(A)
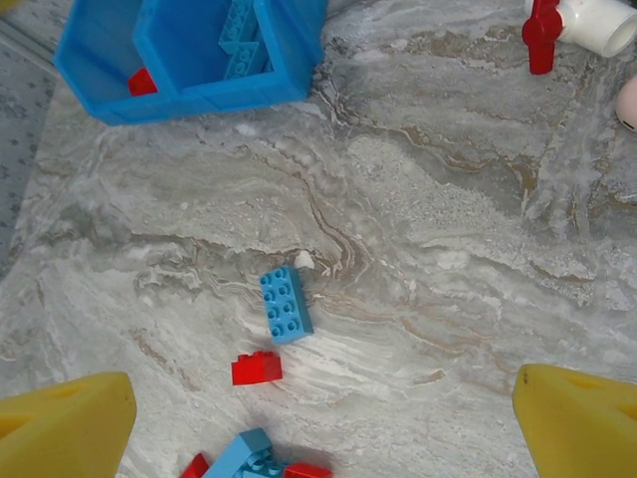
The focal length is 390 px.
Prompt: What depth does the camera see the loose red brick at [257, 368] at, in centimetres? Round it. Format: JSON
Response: {"answer_cm": 33}

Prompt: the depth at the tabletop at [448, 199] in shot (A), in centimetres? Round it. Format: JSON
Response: {"answer_cm": 32}

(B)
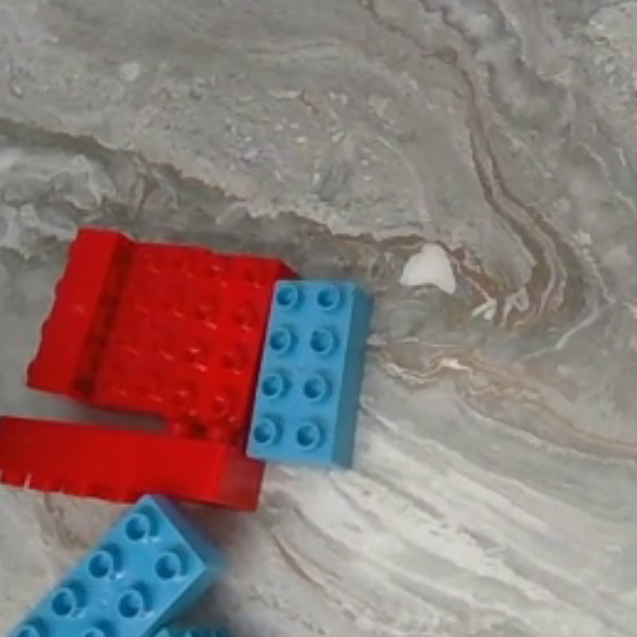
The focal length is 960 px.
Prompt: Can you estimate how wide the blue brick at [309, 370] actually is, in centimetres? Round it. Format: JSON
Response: {"answer_cm": 3}

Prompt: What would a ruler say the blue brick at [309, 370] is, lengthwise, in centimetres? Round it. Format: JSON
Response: {"answer_cm": 6}

